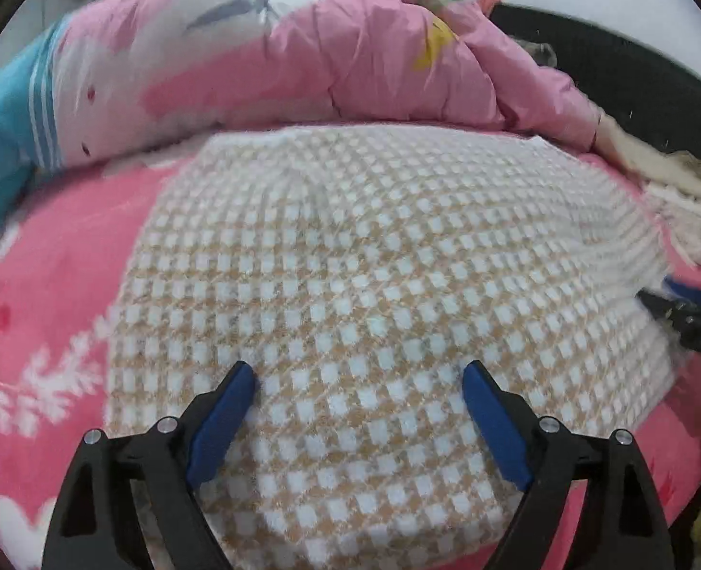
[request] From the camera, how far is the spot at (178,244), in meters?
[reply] about 0.12 metres
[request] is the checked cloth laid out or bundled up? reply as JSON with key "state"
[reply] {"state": "laid out"}
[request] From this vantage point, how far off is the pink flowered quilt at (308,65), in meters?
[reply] about 0.28 metres
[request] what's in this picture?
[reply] A tan and white checked cloth is spread over pink patterned bedding, with a bunched-up pink quilt behind it and black gripper fingers with blue pads in front.
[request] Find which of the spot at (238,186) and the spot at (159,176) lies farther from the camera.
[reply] the spot at (159,176)
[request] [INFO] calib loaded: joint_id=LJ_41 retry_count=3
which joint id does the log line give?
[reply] The joint id is LJ_41.
